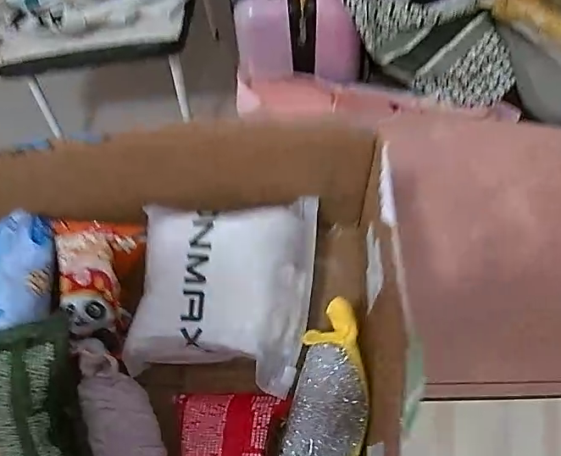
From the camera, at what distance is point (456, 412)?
0.313 meters

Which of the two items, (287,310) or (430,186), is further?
(430,186)

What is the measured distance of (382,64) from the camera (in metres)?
0.922

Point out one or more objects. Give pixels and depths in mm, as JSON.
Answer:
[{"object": "grey rolled cloth", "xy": [123, 450], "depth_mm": 273}, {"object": "white pillow pack", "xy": [224, 288], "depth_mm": 294}, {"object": "green packet", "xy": [26, 408], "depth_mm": 264}, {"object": "silver-yellow scrubber", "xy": [323, 432], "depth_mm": 266}]

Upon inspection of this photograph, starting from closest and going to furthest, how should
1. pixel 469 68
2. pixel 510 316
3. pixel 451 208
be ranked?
pixel 510 316
pixel 451 208
pixel 469 68

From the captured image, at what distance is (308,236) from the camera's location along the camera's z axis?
0.333m

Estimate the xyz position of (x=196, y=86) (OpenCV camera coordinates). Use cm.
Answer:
(-23.1, -41.1, 144.2)

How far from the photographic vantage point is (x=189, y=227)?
31.1cm

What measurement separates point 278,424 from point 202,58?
1390 mm

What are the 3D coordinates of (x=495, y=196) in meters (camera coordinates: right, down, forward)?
(0.169, -0.032, 0.391)

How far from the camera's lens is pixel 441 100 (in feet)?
3.061

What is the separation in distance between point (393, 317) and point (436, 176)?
0.611ft

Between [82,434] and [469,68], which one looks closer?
[82,434]

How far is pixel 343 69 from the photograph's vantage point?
0.971 metres

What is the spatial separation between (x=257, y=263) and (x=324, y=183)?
70 millimetres

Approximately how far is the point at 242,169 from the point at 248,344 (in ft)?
0.355

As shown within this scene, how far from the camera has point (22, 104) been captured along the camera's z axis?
1486 millimetres

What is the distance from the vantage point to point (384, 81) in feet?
3.183
